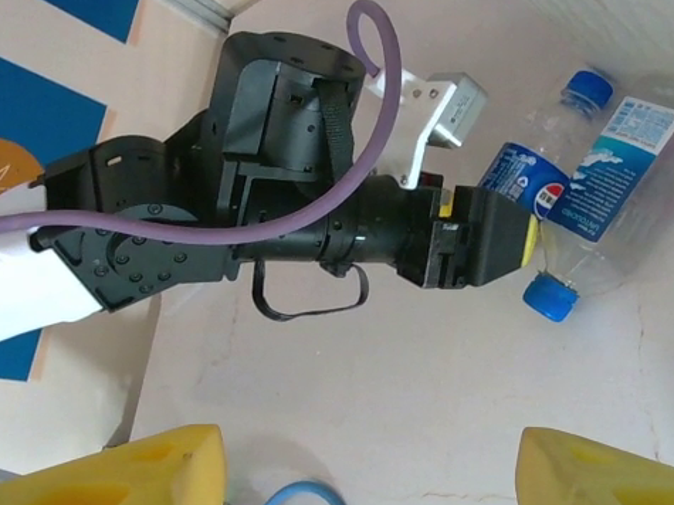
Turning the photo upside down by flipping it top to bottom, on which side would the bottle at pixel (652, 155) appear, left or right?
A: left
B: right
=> B
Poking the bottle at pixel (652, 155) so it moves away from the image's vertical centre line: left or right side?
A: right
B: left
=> B
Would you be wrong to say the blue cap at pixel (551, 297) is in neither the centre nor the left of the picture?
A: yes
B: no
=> B
